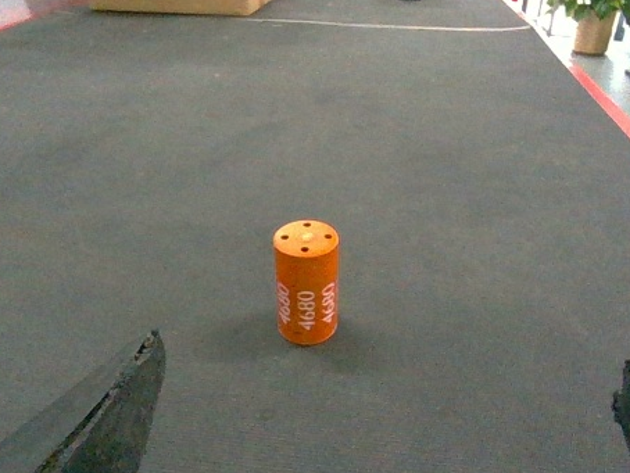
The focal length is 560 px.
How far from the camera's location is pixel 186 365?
1.272ft

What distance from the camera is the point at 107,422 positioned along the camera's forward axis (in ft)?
0.26

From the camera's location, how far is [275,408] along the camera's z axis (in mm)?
357

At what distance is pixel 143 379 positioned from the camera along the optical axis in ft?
0.30

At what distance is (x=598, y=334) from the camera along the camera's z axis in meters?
0.42

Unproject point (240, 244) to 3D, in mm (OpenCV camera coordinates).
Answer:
(-71, 8, 521)

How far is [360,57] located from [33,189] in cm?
70.9

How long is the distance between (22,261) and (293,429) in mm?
310

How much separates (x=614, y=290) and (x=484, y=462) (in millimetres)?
227

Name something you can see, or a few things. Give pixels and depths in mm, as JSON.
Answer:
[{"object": "orange cap", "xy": [308, 283], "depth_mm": 374}]

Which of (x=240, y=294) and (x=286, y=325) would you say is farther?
(x=240, y=294)

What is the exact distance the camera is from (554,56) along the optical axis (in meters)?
1.11

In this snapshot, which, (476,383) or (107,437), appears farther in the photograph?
(476,383)

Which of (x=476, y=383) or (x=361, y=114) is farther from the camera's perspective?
(x=361, y=114)

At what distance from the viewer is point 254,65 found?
3.418 feet

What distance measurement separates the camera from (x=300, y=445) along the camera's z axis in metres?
0.33

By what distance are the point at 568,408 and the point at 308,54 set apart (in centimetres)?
91.6

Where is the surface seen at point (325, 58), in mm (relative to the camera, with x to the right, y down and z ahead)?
(19, -358, 1094)
